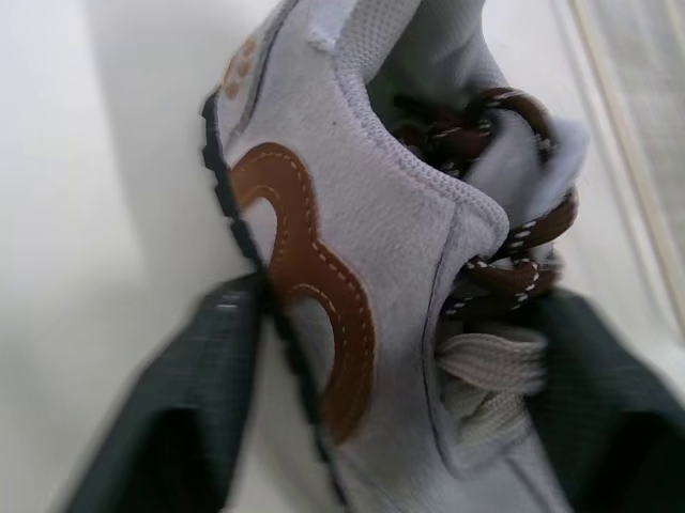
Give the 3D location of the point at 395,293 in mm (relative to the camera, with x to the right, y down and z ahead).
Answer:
(9, 7, 79)

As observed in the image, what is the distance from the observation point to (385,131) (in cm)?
7.8

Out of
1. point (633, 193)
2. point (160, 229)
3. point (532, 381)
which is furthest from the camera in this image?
point (633, 193)

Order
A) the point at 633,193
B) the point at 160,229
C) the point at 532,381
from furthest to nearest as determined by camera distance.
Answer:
the point at 633,193, the point at 160,229, the point at 532,381

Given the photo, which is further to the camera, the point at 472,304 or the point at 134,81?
the point at 134,81

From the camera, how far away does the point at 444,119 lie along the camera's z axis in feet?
0.320

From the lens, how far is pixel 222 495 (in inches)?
2.65

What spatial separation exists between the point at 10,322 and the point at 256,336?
0.167ft

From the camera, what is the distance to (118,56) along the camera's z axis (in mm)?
112

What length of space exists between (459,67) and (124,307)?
3.65 inches

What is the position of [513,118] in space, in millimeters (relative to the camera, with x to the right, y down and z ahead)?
(35, -29, 89)

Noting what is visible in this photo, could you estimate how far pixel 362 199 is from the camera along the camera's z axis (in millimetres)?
79

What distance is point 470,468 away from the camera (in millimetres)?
86

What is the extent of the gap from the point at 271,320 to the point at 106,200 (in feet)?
0.164

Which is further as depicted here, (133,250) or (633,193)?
(633,193)

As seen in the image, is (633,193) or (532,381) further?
(633,193)

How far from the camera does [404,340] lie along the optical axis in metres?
0.080

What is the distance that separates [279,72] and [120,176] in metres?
0.050

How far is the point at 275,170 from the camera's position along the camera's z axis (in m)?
0.089

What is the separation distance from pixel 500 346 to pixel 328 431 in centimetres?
3.9

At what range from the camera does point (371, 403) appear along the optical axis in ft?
0.269

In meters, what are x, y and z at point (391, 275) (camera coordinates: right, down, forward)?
(0.008, 0.003, 0.078)
